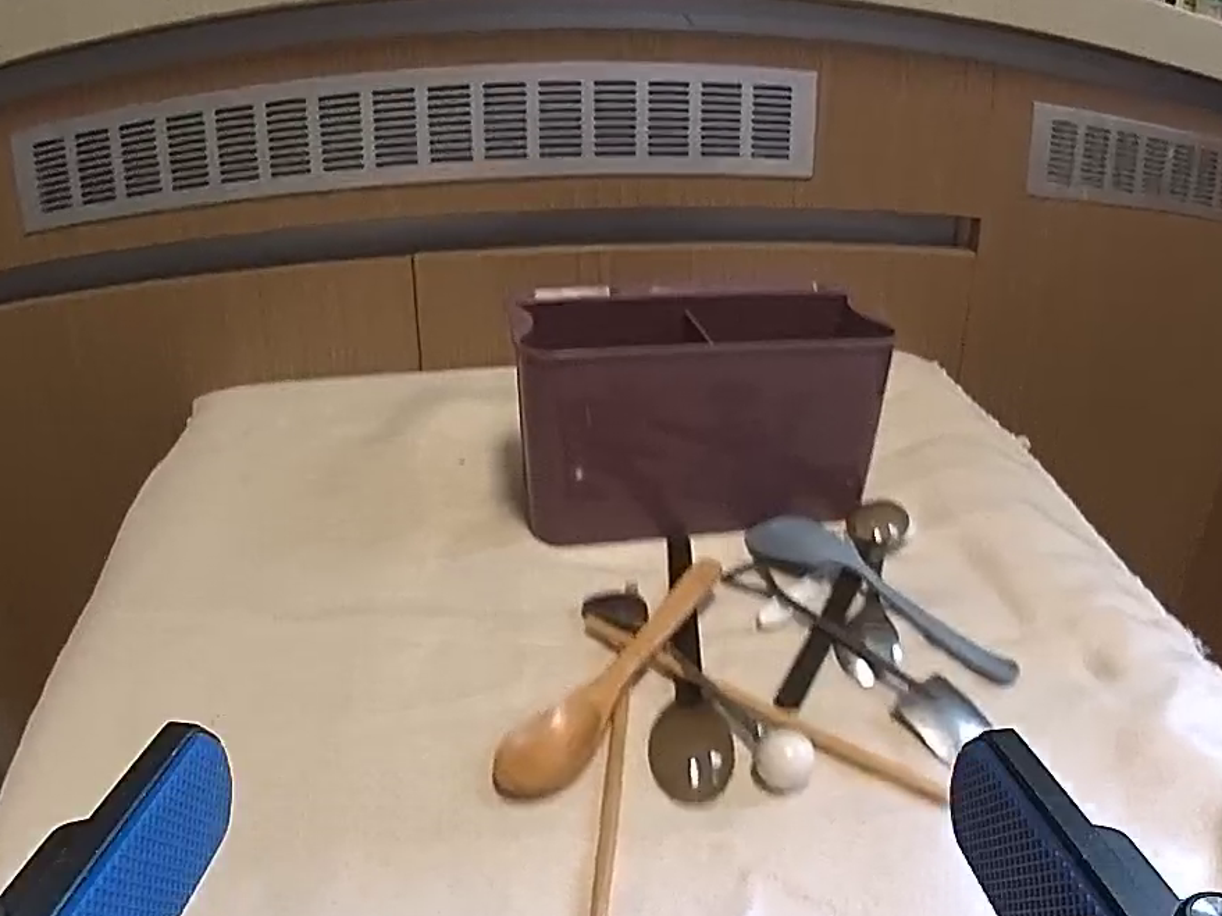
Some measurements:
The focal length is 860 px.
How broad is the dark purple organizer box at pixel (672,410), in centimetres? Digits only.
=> 18.1
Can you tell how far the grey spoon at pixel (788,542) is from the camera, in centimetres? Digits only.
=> 41.1
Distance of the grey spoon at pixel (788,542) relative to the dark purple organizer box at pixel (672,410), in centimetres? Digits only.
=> 8.8
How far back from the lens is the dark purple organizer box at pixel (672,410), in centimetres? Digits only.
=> 39.8
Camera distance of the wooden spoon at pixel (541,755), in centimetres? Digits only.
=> 29.5
